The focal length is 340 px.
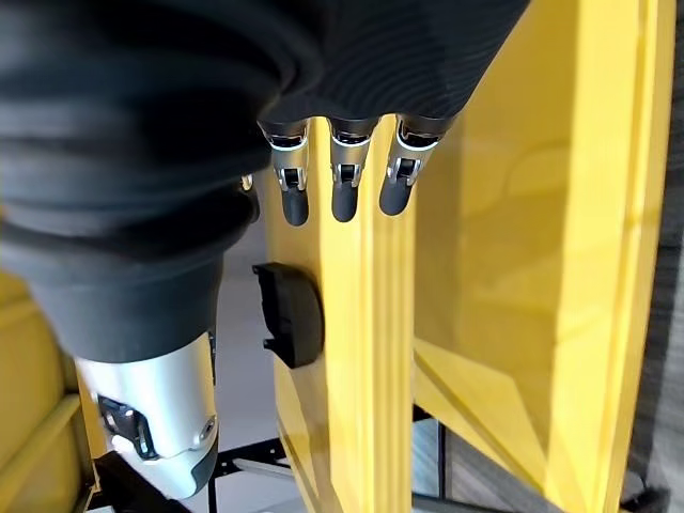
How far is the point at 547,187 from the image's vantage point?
0.380 m

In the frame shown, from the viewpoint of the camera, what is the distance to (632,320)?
12.82 inches

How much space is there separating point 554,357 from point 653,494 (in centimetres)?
25.2

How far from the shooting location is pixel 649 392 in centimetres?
43.0

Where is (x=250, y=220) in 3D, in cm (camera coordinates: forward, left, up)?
(6.7, 1.5, 1.0)

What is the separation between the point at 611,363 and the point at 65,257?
45.1 cm

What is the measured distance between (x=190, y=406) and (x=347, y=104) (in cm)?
7.7

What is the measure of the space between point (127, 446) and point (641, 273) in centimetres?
42.2

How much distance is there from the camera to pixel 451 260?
539 millimetres

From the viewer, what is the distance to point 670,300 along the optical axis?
0.399 meters

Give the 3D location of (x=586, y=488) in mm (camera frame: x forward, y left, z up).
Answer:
(378, -294, -244)

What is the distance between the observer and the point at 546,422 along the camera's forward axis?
1.369 ft

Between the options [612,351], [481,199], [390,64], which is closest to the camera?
[390,64]

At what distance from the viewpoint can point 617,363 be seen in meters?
0.340

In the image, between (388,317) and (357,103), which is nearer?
(357,103)

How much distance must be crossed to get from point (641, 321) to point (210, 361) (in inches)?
16.57

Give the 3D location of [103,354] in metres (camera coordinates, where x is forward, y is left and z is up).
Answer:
(0.066, 0.043, -0.016)

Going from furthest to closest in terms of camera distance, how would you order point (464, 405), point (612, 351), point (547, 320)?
point (464, 405), point (547, 320), point (612, 351)

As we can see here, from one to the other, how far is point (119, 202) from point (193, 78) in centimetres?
2.0

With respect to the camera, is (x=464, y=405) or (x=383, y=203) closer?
(x=383, y=203)

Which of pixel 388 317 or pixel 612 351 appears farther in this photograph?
pixel 612 351

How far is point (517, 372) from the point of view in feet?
1.477

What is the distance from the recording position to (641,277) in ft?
1.048
